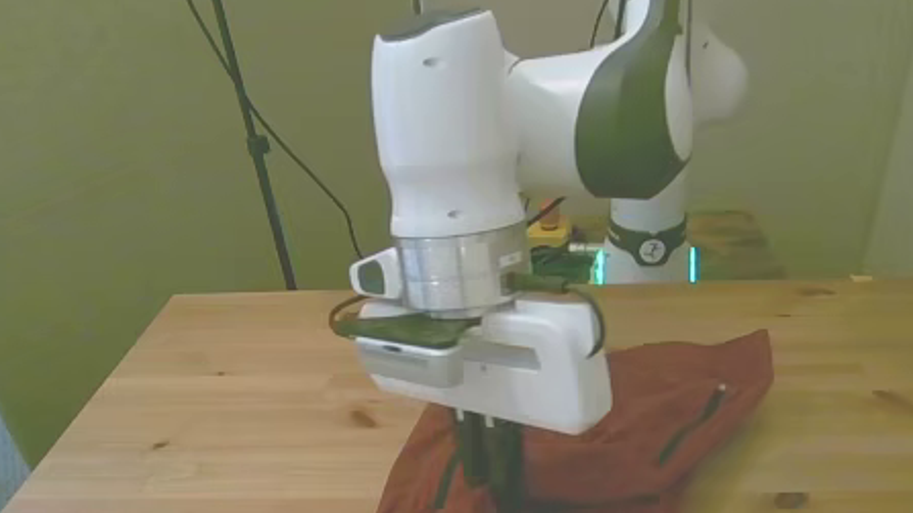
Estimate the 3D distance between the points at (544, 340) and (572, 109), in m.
0.147
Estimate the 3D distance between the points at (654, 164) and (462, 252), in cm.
13.2
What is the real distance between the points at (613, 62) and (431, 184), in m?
0.139
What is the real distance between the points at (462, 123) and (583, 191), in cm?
10.8
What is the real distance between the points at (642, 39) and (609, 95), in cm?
5.2
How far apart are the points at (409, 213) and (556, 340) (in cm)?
11.8
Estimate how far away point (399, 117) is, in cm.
46.5
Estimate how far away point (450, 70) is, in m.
0.453
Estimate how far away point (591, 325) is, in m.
0.471
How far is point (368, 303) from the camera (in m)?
0.565
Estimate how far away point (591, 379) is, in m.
0.481
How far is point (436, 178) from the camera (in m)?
0.470
